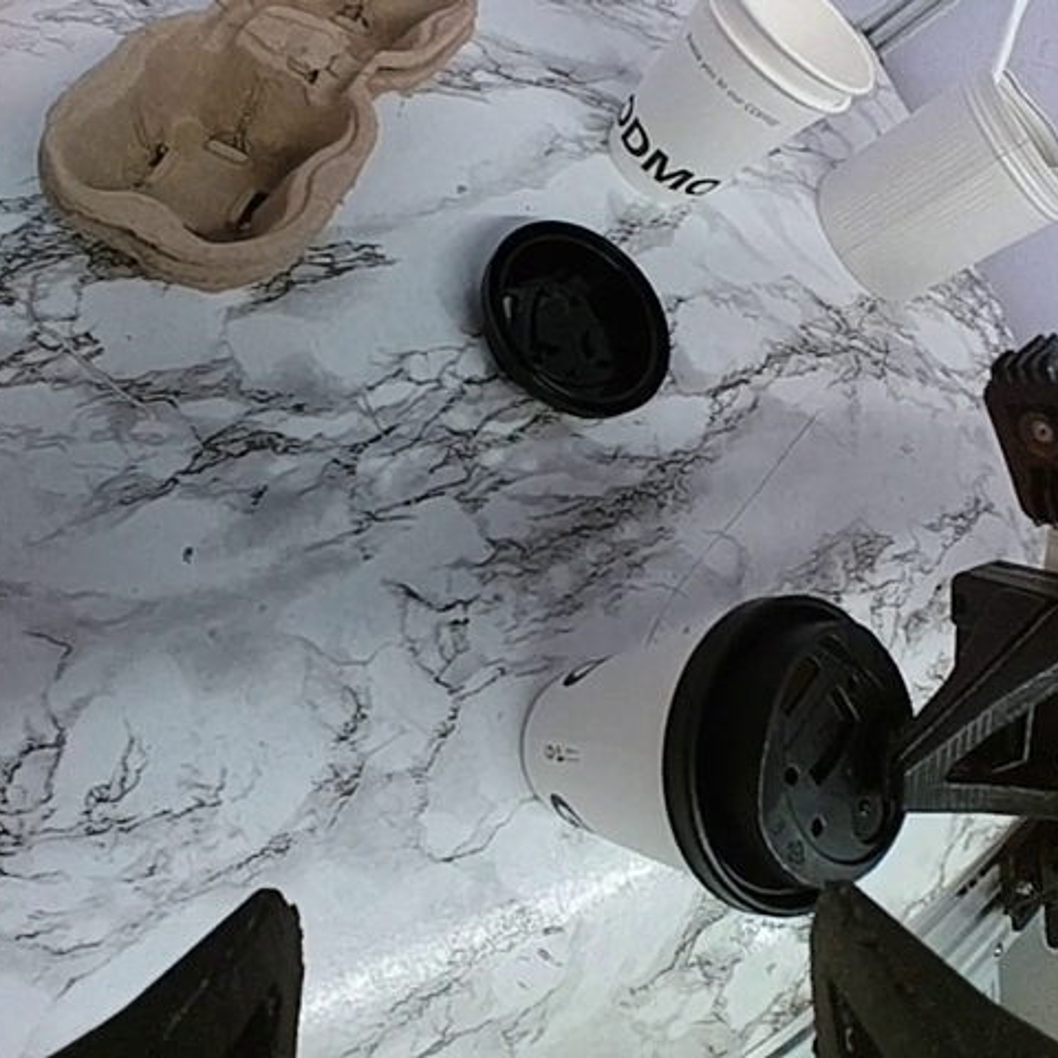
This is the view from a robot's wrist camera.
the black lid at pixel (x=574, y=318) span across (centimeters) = 8.8
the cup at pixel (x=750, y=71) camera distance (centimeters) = 26.8
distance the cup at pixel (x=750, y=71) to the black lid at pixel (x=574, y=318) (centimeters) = 13.8
